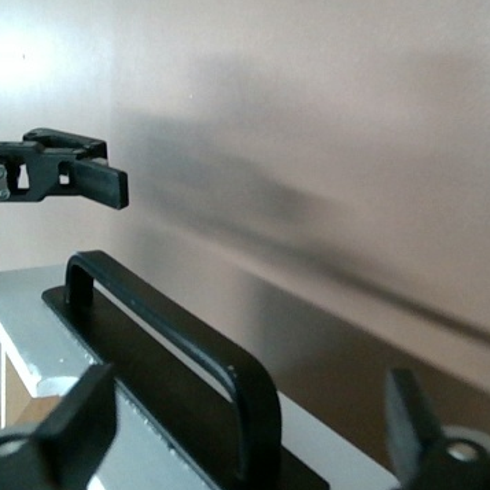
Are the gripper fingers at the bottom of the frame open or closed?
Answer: They're open, with a wide gap between them.
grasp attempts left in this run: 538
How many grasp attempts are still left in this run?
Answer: 538 grasp attempts
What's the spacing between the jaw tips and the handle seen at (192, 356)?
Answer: Distance is 25 mm.
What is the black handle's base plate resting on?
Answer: It sits on top of a light grey surface.
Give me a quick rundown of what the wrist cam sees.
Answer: A black bar handle on a flat black plate sits on a light grey surface, with dark gripper fingers at the bottom left and bottom right edges. Another black gripper-like part comes in from the left, above the handle. Behind it all is a plain, slightly shiny pinkish-beige surface with blurry shadows or reflections.
